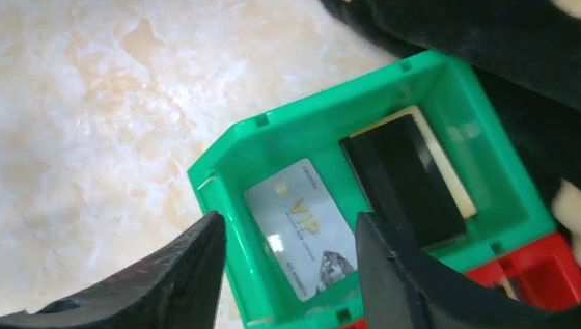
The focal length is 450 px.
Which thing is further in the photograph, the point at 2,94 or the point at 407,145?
the point at 2,94

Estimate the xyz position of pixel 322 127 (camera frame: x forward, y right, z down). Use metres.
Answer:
(0.280, 0.020, -0.023)

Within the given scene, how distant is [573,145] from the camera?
204 millimetres

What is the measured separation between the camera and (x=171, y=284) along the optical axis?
89 mm

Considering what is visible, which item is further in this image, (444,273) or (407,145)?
(407,145)

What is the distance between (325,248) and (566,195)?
0.494 feet

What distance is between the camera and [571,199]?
21.4 cm

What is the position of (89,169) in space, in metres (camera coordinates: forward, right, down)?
(0.329, -0.145, 0.004)

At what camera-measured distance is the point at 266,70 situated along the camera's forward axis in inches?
13.47

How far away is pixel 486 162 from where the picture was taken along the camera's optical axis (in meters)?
0.26

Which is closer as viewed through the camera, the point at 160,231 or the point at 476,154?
the point at 476,154

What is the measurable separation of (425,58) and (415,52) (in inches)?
1.62

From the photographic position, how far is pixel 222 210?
278mm

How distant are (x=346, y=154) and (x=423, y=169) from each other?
54mm

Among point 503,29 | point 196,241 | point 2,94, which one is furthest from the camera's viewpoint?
point 2,94

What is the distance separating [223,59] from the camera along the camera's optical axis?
345 millimetres

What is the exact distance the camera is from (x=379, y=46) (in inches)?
12.98

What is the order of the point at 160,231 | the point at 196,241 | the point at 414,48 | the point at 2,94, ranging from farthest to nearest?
1. the point at 2,94
2. the point at 160,231
3. the point at 414,48
4. the point at 196,241

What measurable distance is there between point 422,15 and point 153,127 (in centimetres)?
20.4

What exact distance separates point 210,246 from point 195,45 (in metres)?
0.26

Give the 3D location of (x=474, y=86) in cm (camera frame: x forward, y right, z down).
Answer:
(25.0, 10.4, -4.4)

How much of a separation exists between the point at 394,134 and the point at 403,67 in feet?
0.20

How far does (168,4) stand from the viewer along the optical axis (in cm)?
35.7
